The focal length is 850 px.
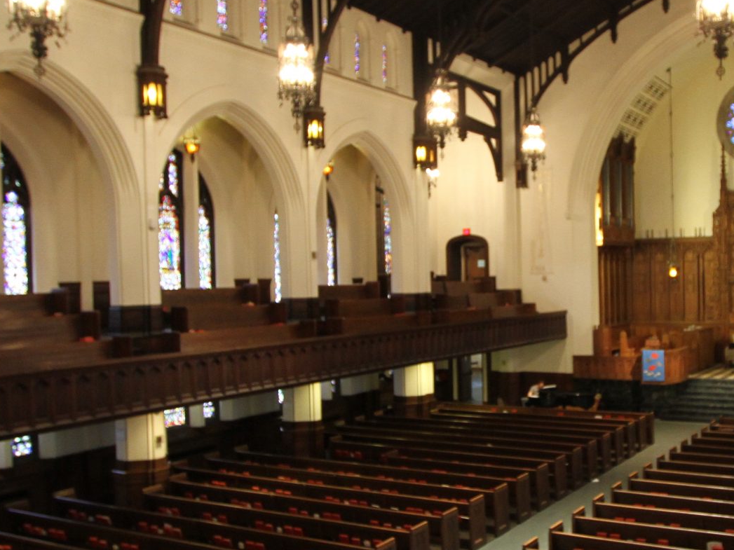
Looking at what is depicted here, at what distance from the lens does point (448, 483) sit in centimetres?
1199

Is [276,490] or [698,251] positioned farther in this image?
[698,251]

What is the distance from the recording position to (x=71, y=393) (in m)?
11.0

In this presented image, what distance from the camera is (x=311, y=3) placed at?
55.5 feet

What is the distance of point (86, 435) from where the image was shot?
1457 centimetres

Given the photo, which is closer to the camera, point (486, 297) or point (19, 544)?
point (19, 544)

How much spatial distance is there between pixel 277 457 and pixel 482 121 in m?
11.6

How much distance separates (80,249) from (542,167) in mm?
11080

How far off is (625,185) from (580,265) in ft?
11.0

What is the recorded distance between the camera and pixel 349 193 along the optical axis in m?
23.3

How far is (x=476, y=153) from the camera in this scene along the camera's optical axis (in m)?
22.9

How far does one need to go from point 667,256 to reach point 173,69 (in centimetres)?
1436

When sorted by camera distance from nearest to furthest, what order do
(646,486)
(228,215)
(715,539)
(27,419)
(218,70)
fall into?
(715,539) → (646,486) → (27,419) → (218,70) → (228,215)

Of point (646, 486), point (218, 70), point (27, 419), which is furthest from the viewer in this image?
point (218, 70)

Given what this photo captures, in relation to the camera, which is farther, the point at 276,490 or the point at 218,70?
the point at 218,70

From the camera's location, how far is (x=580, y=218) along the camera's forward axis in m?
21.4

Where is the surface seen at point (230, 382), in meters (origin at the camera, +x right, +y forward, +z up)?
(-1.88, 13.01, -1.58)

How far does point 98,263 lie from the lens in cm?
1651

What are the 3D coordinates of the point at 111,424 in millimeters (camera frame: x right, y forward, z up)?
(-3977, 14746, -2420)

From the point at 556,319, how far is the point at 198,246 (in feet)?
28.6

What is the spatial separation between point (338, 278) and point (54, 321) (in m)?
12.4

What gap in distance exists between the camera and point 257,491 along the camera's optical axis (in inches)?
459

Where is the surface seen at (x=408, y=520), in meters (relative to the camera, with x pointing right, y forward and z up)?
(0.53, 10.04, -2.88)
